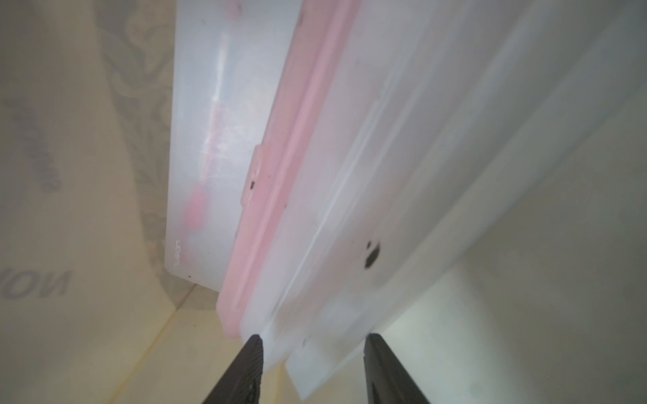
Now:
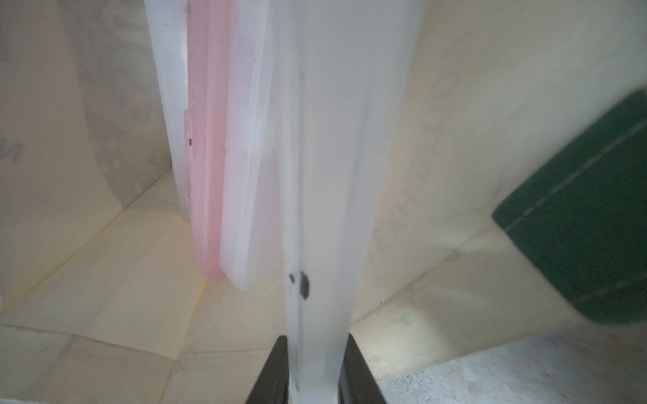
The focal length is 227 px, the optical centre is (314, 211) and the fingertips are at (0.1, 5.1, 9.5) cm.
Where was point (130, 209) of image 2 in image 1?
[183, 308]
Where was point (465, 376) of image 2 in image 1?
out of view
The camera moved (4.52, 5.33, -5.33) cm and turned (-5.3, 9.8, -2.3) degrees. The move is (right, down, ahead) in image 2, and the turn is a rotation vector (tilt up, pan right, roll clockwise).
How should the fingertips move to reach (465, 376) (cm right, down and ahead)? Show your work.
Match in image 1: out of view, so can't triangulate
Depth ≈ 11.2 cm
Right of the camera ≈ 7.5 cm
Down from the camera ≈ 7.6 cm
From the fingertips = (right, down, depth) − fingertips = (7.5, 7.6, 11.2) − (0.1, 5.1, 9.5) = (7.4, 2.5, 1.7) cm
Would closing now pinch that exact spot? no
